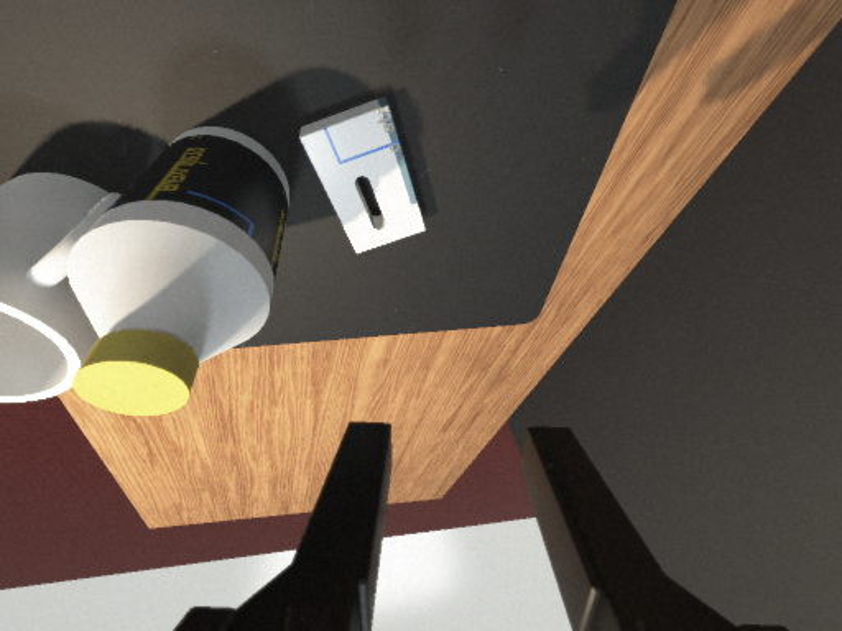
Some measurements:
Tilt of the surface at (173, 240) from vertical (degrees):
36°
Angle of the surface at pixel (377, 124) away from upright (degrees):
90°
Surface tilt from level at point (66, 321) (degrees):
89°
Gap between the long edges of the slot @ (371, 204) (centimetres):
0.9 centimeters
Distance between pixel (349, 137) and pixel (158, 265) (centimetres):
12.2 centimeters
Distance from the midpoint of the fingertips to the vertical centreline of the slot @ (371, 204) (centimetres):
1.6 centimeters
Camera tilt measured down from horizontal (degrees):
44°
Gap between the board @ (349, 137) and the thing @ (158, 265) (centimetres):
2.2 centimeters
